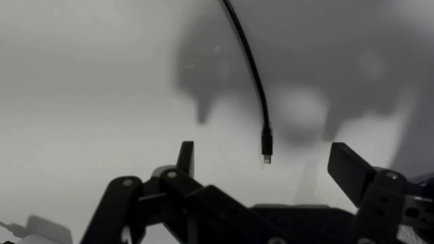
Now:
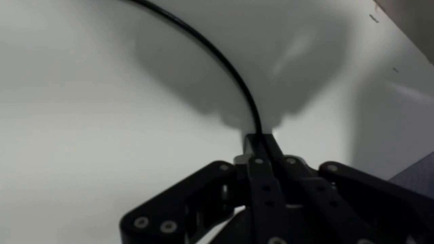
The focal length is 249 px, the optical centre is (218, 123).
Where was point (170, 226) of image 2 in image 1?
on the gripper
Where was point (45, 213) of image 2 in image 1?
[98, 92]
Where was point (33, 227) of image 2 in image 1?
[80, 103]
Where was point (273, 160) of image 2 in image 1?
on the gripper
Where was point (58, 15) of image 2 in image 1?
out of view
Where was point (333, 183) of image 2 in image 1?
on the gripper
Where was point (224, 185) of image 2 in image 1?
on the gripper
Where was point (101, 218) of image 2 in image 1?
[143, 114]
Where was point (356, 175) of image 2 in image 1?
on the gripper
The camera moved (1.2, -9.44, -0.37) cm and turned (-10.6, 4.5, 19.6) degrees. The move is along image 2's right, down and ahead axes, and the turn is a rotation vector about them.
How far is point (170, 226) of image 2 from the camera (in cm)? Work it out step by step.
In image 1: it moves with the camera, so can't triangulate
Depth by eye ~ 8.6 cm
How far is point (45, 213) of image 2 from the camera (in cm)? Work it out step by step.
In image 1: (98, 92)
Lens distortion: small
Without the rotation = (98, 92) rotated by (10.6, -4.5, -19.6) degrees = (58, 92)
Parallax in y = 92 - 213 = -121 px
Pixels from centre = 92 - 123 = -31 px
Depth = (focal length * move down - pixels from centre * move ahead) / parallax = (249 * (-9.44) - (-31) * (-0.37)) / (-121) = (-2350.56 - 11.47) / (-121) = -2362.03 / (-121) = 19.5 cm
